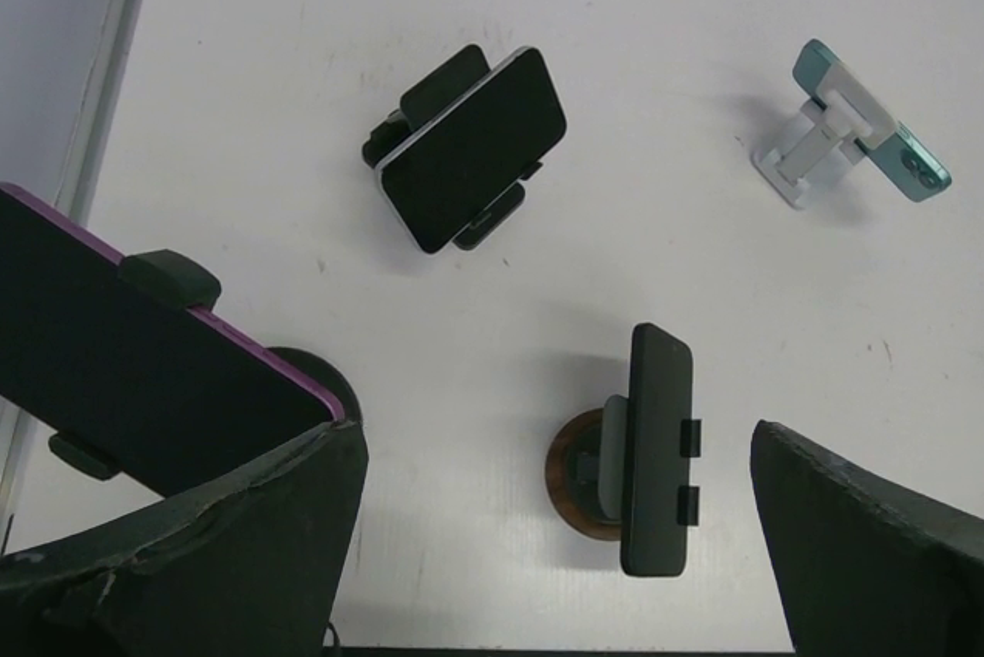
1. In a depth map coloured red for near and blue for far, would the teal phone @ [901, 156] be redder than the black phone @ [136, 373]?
No
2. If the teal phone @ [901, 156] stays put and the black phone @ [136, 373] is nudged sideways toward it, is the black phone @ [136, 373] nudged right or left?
Right
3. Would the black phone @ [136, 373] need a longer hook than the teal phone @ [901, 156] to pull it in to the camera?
No
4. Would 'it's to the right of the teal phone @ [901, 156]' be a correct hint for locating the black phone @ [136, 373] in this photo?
No
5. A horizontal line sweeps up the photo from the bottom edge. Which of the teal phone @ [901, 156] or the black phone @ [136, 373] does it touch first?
The black phone
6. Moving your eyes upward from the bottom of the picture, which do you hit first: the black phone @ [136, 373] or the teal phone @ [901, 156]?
The black phone
